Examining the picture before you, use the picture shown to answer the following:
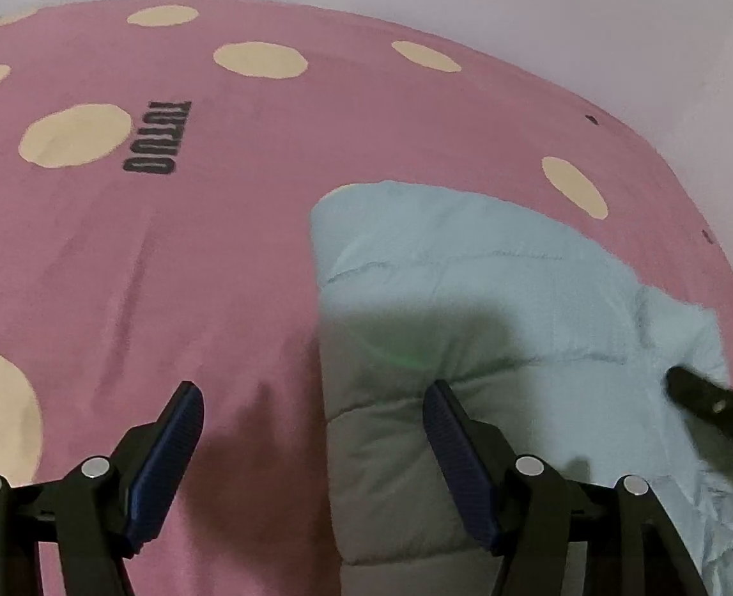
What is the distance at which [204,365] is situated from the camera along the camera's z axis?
0.185 meters

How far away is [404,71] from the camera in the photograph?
1.456ft

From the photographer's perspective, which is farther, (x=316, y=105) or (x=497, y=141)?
(x=497, y=141)

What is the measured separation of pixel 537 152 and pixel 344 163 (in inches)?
10.75

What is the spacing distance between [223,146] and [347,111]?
13.2 cm

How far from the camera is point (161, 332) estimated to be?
18.6 centimetres

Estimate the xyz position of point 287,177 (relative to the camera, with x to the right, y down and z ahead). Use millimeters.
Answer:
(-56, -88, 273)

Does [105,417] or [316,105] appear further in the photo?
[316,105]

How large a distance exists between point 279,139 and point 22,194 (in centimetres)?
20.7

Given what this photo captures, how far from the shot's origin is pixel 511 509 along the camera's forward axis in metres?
0.068

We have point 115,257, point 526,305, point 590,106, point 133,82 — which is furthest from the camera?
point 590,106

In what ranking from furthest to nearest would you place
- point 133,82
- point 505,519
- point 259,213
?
point 133,82
point 259,213
point 505,519

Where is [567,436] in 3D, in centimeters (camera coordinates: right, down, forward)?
(6.4, 4.3, 10.7)

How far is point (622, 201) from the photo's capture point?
455 millimetres

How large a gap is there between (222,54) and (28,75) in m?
0.242

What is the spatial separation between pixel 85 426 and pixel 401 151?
0.310 meters

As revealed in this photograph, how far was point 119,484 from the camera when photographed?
6.3 centimetres

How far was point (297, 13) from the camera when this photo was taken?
1.623ft

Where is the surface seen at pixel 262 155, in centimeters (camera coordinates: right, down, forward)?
(-7.7, -10.9, 28.1)

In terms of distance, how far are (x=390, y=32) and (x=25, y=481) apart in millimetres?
690

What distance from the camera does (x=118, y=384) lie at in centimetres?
16.1

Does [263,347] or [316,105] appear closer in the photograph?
[263,347]

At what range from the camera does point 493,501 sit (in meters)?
0.070
